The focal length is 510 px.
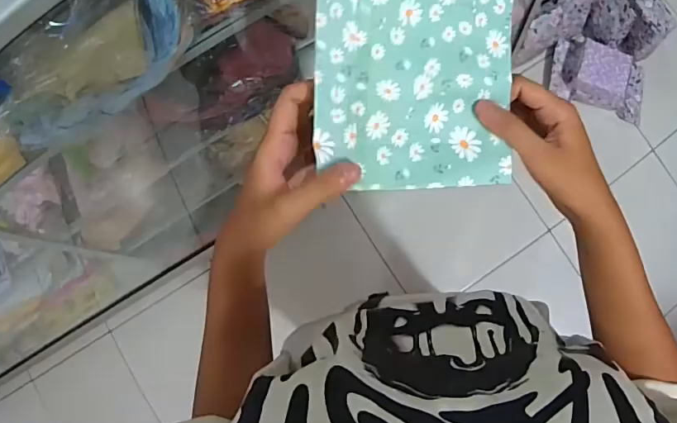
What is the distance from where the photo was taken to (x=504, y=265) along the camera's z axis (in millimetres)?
1257

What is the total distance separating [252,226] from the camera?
33.3cm

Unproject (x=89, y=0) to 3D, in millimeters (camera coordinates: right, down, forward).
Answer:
(-257, -196, 433)

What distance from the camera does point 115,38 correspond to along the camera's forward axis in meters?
0.461

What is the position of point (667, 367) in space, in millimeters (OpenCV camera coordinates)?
(249, 133, 324)

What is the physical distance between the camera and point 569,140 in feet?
1.042

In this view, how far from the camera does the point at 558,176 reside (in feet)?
1.040

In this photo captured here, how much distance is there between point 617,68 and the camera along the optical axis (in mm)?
1191

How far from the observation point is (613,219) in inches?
12.65

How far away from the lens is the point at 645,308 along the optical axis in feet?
1.066

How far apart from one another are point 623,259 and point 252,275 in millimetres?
262

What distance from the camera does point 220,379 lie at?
0.360 m

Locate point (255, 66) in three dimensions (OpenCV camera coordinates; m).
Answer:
(-0.128, -0.212, 0.729)
